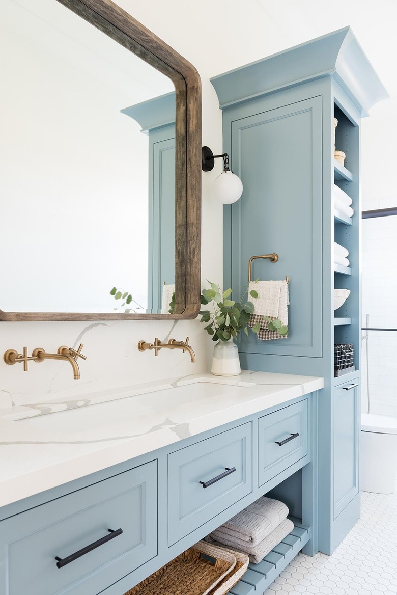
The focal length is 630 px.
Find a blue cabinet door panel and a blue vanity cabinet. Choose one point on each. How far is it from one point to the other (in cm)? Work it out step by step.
Blue cabinet door panel: pixel (282, 216), depth ≈ 301.7 cm
Blue vanity cabinet: pixel (304, 230), depth ≈ 294.6 cm
Difference in the image plane ≈ 12.1 cm
Depth difference = 301.7 - 294.6 = 7.1 cm
Distance = √(difference in the image plane² + depth difference²) = √(12.1² + 7.1²) = 14.0 cm
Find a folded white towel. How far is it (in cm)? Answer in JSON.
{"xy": [261, 546], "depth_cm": 260.5}
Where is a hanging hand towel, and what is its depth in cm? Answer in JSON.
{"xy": [269, 306], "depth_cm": 295.2}
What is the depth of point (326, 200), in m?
2.885
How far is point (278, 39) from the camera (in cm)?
369.0
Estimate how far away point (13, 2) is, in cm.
220.9
